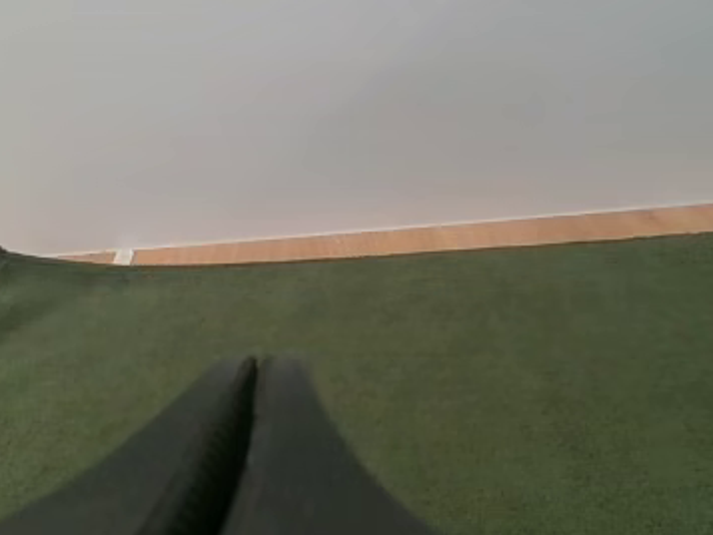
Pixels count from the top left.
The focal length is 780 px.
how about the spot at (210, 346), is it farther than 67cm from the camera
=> Nope.
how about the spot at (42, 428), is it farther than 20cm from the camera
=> Yep.
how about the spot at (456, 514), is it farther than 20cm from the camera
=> Yep.
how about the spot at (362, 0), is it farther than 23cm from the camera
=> Yep.
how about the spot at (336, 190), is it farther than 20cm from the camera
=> Yep.
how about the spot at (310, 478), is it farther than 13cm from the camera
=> Nope.
